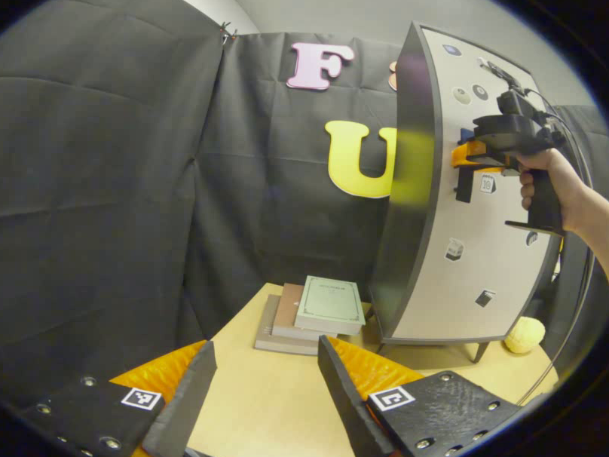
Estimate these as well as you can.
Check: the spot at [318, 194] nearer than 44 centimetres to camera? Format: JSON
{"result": false}
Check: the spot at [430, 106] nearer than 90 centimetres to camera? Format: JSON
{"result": true}
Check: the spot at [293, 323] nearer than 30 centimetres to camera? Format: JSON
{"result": false}
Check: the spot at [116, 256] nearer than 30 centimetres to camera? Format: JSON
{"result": false}
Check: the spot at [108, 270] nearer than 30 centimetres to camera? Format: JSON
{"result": false}
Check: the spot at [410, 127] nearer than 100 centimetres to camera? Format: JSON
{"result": true}
